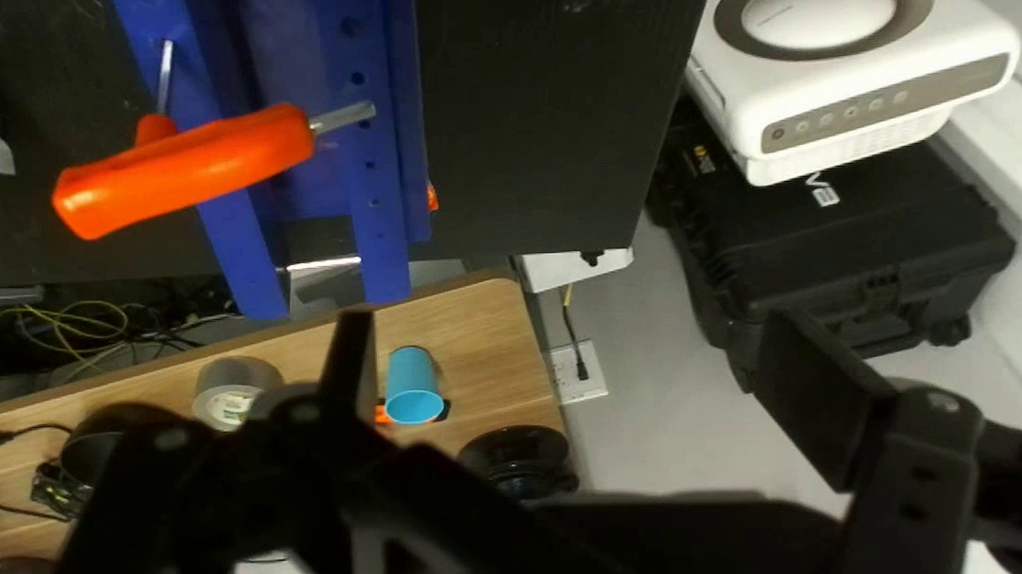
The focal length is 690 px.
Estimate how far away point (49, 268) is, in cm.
44.0
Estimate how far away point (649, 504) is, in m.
0.095
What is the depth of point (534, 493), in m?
1.087
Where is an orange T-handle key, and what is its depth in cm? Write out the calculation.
Pixel: (183, 169)
Opposite edges: (51, 202), (305, 114)
Size in the image = sqrt((305 - 51)**2 + (202 - 114)**2) = 269 px
Real size ~ 7.4 cm
Distance from the camera = focal length * real size / size in the image = 690 * 7.4 / 269 = 19.0 cm
